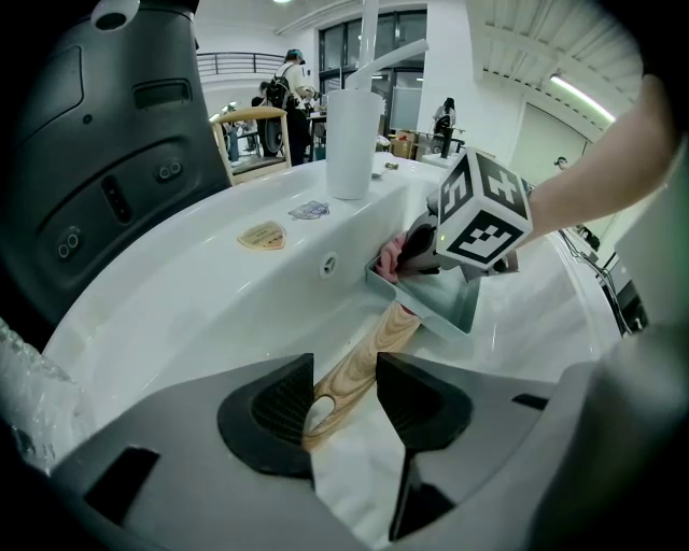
nearer the camera, the white faucet at pixel column 353, row 140 or the square grey metal pan at pixel column 451, row 307: white faucet
nearest to cam (the point at column 477, row 315|the point at column 375, row 424): point at column 375, row 424
the point at column 431, row 291 vs the point at column 290, row 236 closest: point at column 290, row 236
dist the square grey metal pan at pixel column 451, row 307 to the point at column 290, row 236 (mm): 255
the point at column 211, row 166 farther than the point at column 360, row 311 by (mm): 61
lens-to-point at column 214, row 369 distance (mm): 84
